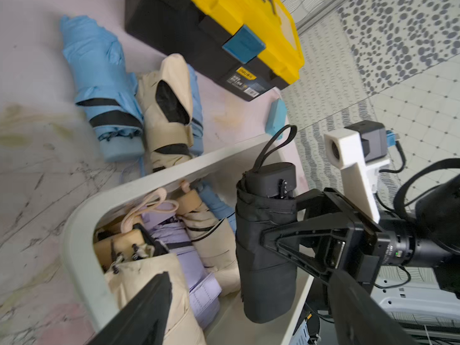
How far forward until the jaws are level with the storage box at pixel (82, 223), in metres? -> Approx. 0.038 m.
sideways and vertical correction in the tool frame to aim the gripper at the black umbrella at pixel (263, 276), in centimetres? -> Right by 1.2 cm; down by 9.7 cm.
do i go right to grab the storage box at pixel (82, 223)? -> No.
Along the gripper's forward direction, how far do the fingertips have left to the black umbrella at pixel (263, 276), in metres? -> Approx. 0.077 m.
